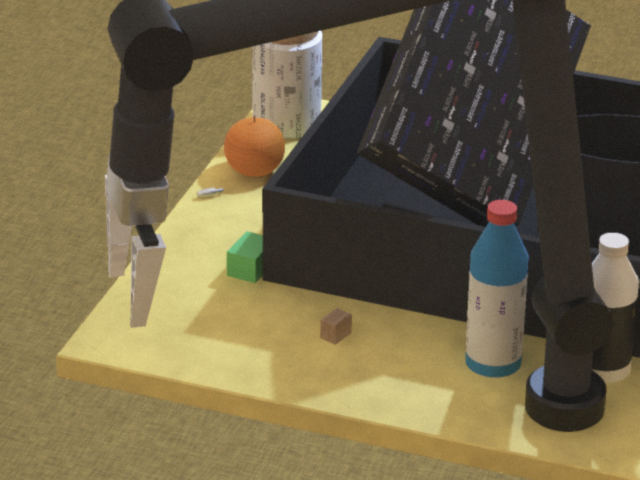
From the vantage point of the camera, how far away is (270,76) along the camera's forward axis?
2945mm

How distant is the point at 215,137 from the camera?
15.570 ft

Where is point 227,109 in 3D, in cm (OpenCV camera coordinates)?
(-18.7, -26.3, 484.5)

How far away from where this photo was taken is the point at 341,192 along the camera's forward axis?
9.441 feet

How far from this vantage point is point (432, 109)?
262.6cm

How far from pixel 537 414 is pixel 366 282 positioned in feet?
0.951

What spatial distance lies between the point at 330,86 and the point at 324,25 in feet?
9.147

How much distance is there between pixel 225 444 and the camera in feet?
12.725

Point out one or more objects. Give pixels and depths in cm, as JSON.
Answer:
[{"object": "bottle", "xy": [621, 304], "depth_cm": 249.8}, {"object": "block", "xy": [336, 326], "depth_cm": 259.2}]

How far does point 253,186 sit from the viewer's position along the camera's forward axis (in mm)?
2894

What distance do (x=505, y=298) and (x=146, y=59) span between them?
580 mm

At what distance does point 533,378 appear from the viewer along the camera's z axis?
8.180 ft

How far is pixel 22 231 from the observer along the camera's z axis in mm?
4435

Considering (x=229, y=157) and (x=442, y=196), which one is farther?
(x=229, y=157)

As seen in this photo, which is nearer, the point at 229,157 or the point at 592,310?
the point at 592,310

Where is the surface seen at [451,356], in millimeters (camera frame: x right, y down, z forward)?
(142, 126, 2588)

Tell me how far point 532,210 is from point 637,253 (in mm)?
214

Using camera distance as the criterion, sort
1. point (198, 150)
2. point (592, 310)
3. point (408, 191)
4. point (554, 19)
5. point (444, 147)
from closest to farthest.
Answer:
point (554, 19) < point (592, 310) < point (444, 147) < point (408, 191) < point (198, 150)
